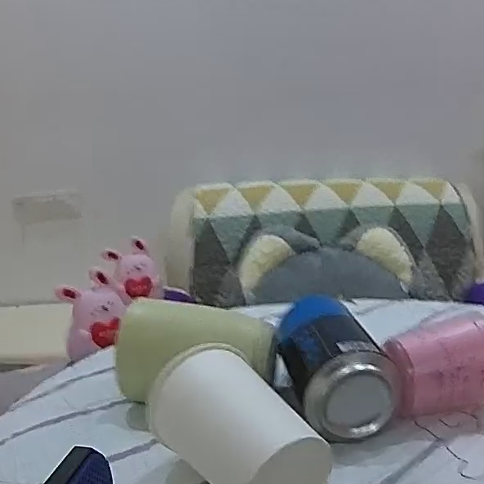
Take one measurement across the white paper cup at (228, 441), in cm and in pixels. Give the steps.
Physical size ≈ 5.6 cm
Opposite edges: (197, 472), (278, 395)
Size in pixels = √((278 - 197)² + (472 - 395)²) = 112 px
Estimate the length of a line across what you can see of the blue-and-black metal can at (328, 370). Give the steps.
Physical size ≈ 6.0 cm
Opposite edges: (292, 386), (380, 348)
Size in pixels = √((380 - 292)² + (386 - 348)²) = 96 px
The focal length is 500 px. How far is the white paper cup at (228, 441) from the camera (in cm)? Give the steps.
Depth = focal length × physical size / size in pixels = 500 × 5.6 / 112 = 25.0 cm
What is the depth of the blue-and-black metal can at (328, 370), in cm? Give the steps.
Depth = focal length × physical size / size in pixels = 500 × 6.0 / 96 = 31.2 cm
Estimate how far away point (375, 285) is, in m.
1.005
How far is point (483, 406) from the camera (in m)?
0.336
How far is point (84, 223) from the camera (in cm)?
131.3
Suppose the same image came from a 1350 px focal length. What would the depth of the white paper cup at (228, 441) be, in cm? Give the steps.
Depth = focal length × physical size / size in pixels = 1350 × 5.6 / 112 = 67.5 cm
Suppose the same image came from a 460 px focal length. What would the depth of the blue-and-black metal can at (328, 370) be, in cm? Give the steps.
Depth = focal length × physical size / size in pixels = 460 × 6.0 / 96 = 28.8 cm
